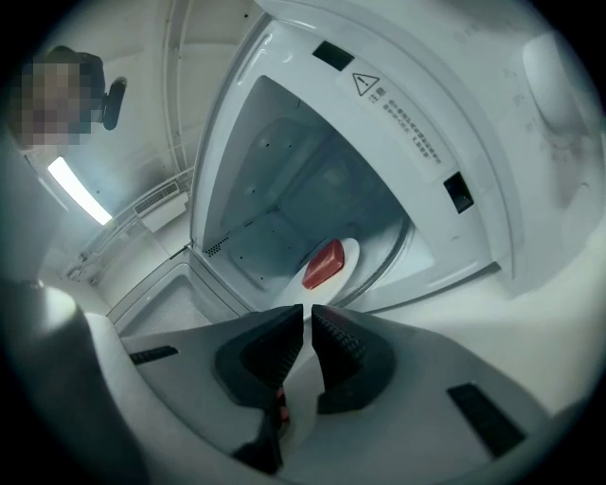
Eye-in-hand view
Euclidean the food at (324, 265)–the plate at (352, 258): 1.4 inches.
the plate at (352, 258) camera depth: 5.9 inches.
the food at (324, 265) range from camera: 6.5 inches.
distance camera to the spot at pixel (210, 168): 4.7 inches.
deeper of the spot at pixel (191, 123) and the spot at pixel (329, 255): The spot at pixel (191, 123).
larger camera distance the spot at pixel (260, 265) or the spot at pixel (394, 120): The spot at pixel (260, 265).
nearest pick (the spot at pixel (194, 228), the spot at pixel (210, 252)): The spot at pixel (194, 228).
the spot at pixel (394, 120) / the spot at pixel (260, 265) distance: 13.0 inches.
